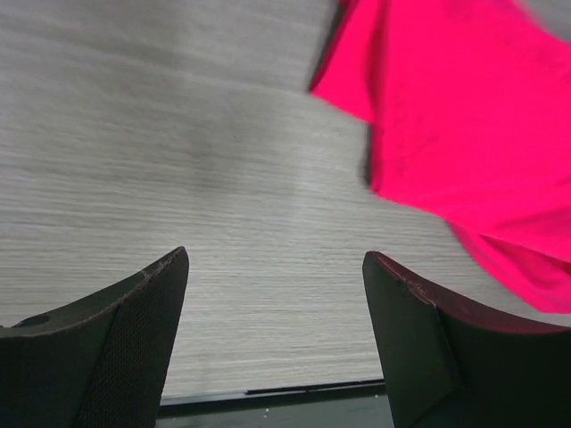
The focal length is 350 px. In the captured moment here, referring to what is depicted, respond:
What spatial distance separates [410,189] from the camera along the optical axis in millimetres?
235

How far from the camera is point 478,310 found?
0.084m

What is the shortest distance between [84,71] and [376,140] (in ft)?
0.559

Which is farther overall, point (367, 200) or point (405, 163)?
point (367, 200)

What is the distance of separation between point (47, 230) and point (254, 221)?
117 millimetres

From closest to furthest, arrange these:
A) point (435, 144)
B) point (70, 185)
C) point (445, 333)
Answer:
point (445, 333), point (70, 185), point (435, 144)

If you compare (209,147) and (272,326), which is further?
(272,326)

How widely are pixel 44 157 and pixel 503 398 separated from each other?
21.1cm

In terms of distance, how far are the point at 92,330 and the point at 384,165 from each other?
0.647 feet

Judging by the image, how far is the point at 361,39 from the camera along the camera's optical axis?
20.0cm

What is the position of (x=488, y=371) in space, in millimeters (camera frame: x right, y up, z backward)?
(37, -28, -63)

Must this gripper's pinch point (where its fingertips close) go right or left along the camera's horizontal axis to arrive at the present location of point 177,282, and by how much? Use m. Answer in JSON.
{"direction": "left", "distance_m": 0.038}

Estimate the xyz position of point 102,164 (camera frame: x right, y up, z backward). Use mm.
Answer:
(-100, 28, -188)

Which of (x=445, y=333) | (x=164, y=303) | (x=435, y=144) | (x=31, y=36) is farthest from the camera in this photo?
(x=435, y=144)

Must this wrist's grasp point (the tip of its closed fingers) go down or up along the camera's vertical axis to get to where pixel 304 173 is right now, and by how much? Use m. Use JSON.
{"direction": "up", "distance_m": 0.046}

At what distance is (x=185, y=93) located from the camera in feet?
0.620

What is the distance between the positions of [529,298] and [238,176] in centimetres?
29.6

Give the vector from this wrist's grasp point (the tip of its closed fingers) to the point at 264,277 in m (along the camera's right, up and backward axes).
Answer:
(-0.012, -0.025, -0.095)

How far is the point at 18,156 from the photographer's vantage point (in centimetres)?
17.6

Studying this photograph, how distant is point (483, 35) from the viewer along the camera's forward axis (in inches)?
8.23

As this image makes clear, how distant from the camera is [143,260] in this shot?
21.4cm

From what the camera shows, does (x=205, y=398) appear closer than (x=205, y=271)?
No

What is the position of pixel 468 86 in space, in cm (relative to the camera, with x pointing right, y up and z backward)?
(11.5, 8.1, -21.8)

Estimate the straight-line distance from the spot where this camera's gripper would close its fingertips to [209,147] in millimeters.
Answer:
89

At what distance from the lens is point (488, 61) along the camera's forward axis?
0.708ft

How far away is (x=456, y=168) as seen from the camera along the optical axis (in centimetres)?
23.3

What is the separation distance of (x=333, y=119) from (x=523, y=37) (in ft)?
0.426
